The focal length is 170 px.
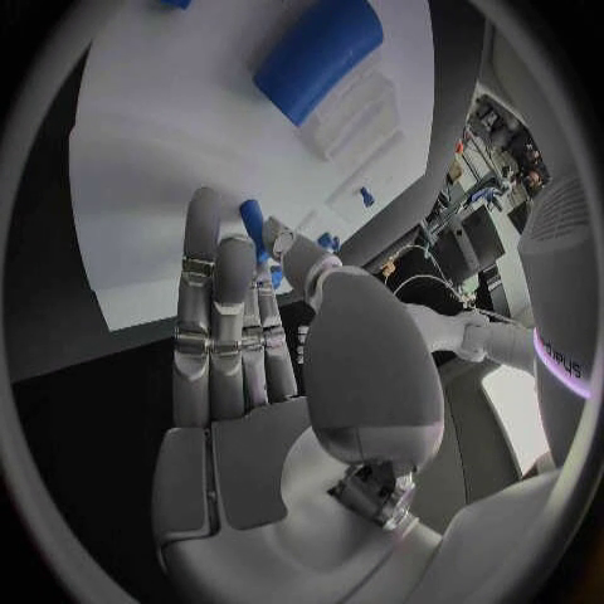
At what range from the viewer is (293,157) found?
0.119m

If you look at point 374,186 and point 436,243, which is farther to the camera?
point 436,243

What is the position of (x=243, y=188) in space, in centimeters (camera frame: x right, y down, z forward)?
(-4.3, -7.2, 12.0)

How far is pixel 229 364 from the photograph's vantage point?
0.256 feet

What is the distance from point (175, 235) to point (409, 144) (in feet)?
0.878

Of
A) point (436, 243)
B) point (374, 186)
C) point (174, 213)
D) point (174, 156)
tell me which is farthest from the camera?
point (436, 243)

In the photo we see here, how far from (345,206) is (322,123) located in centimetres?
12.4

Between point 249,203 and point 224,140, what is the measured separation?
0.046m

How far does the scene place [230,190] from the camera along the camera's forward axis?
0.379ft

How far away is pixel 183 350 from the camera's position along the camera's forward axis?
67 mm

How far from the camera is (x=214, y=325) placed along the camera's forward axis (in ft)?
0.247

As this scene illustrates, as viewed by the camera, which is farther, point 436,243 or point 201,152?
point 436,243

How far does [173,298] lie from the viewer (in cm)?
18.2

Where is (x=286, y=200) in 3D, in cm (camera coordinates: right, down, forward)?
(-1.1, -8.0, 15.9)

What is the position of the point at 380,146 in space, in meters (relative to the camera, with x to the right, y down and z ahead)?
(0.089, -0.132, 0.140)

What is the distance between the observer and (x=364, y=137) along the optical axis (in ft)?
0.409

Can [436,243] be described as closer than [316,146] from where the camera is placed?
No

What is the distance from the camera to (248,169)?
0.109 m

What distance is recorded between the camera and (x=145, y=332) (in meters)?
0.221

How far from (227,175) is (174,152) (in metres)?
0.041

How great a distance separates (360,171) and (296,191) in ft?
0.259

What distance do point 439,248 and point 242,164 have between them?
1462 mm

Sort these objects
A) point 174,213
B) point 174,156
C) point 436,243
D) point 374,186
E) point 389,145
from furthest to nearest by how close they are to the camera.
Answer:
point 436,243 → point 374,186 → point 389,145 → point 174,213 → point 174,156
